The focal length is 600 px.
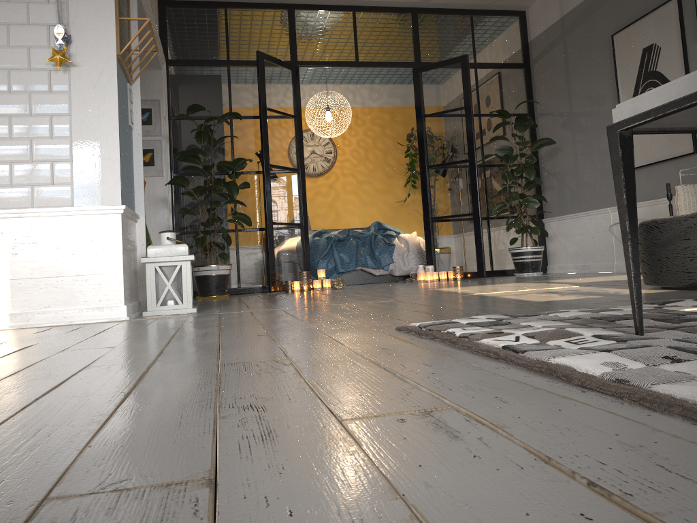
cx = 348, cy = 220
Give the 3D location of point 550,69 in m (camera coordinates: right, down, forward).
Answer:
(2.16, -1.61, 6.44)

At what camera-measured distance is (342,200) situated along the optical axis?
899cm

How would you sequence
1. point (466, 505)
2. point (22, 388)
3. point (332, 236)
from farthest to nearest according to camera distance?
point (332, 236) → point (22, 388) → point (466, 505)

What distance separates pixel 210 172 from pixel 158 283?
9.11ft

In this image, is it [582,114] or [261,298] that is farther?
[582,114]

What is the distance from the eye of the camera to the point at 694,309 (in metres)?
1.68

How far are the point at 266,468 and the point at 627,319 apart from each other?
1.21 metres

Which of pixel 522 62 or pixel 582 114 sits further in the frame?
pixel 522 62

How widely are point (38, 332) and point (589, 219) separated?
496 centimetres

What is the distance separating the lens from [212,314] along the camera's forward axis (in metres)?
3.04

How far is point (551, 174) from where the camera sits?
6519 millimetres

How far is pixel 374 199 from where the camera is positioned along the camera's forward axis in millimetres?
9096

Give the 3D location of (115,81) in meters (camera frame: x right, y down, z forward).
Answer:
(-1.23, -0.73, 3.19)

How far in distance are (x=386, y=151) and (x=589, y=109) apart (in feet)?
12.5

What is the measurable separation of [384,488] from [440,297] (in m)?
2.84

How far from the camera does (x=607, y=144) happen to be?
5569 mm

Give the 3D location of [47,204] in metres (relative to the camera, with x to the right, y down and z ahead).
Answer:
(-1.53, -0.08, 3.06)

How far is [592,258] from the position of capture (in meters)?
5.87

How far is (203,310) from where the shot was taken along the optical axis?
11.5 ft

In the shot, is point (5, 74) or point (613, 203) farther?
point (613, 203)

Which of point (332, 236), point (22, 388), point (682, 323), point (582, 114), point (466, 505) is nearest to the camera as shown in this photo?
point (466, 505)

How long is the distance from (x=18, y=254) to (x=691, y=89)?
9.94 feet

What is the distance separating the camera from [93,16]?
3.19 m
